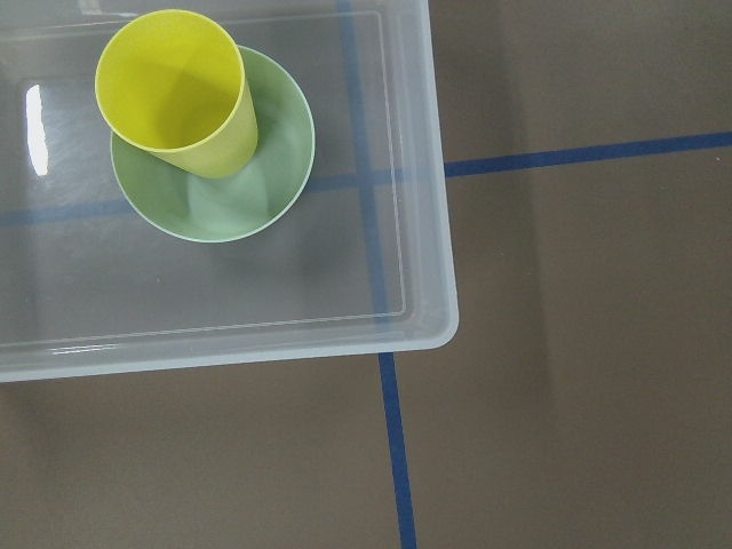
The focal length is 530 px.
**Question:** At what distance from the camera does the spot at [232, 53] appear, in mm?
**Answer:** 283 mm

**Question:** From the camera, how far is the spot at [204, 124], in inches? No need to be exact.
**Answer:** 14 in

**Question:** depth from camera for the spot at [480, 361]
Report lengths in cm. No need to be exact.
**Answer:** 35 cm

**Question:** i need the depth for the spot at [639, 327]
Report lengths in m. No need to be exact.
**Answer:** 0.35 m

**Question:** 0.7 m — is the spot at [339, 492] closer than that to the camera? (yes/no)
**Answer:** Yes

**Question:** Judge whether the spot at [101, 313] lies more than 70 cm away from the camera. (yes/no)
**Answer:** No

